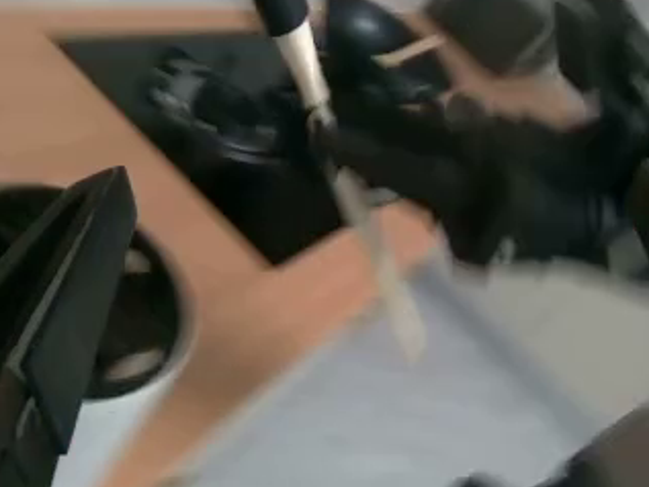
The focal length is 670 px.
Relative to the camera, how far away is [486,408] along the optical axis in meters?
2.311

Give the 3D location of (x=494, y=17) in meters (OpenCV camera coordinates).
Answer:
(0.430, -0.575, 1.663)

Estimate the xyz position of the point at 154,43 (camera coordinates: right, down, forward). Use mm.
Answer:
(-231, -272, 902)

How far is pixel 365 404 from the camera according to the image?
2.007 metres

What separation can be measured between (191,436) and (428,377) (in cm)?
168.2

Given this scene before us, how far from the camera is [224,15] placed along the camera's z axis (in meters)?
1.050

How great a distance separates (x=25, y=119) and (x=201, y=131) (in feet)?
0.677

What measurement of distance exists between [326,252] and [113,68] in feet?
1.161

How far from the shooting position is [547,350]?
2299 millimetres

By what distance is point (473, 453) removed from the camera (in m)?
2.160

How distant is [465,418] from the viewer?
2.217 meters

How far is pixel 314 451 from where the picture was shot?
1786 mm

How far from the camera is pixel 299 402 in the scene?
1.810m

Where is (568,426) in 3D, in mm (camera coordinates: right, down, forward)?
(853, 639, 2353)

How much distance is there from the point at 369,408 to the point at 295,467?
361 mm

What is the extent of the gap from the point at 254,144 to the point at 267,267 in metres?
0.190

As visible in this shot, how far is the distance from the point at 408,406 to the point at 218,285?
58.67 inches

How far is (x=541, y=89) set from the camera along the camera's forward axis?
1.824 metres
